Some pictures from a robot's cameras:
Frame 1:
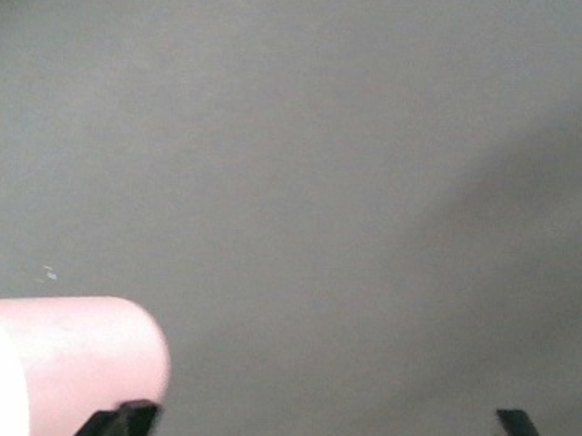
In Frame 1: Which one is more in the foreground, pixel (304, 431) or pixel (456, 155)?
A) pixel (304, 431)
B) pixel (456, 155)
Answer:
B) pixel (456, 155)
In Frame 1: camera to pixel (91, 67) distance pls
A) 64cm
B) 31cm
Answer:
A) 64cm
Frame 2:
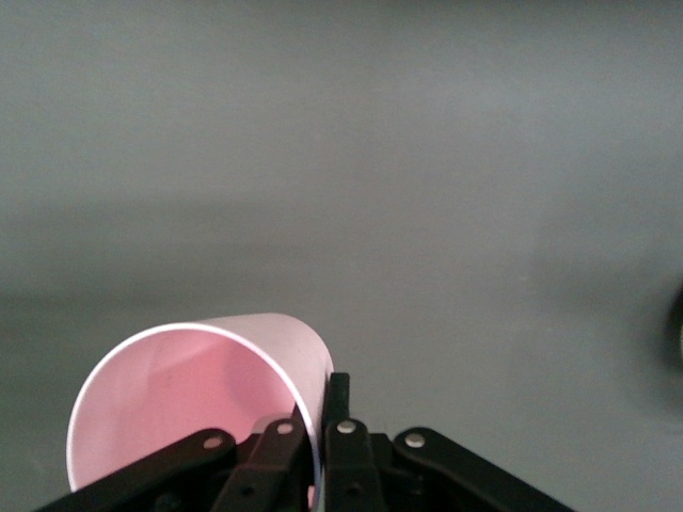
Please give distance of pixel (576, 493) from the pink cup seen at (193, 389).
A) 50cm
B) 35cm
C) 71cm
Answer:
C) 71cm
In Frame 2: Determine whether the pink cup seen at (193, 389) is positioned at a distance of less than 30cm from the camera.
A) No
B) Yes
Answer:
B) Yes
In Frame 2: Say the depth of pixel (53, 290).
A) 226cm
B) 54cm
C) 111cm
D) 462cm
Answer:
B) 54cm
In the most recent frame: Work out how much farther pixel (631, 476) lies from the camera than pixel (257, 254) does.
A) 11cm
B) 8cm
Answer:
A) 11cm
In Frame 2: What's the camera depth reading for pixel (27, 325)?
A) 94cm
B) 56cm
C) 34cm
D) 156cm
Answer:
B) 56cm
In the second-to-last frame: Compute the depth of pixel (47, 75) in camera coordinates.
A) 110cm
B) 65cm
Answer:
B) 65cm
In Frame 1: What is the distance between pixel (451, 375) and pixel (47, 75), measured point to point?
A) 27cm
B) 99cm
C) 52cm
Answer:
C) 52cm
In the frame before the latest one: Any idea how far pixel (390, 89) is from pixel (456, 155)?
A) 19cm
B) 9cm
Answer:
B) 9cm
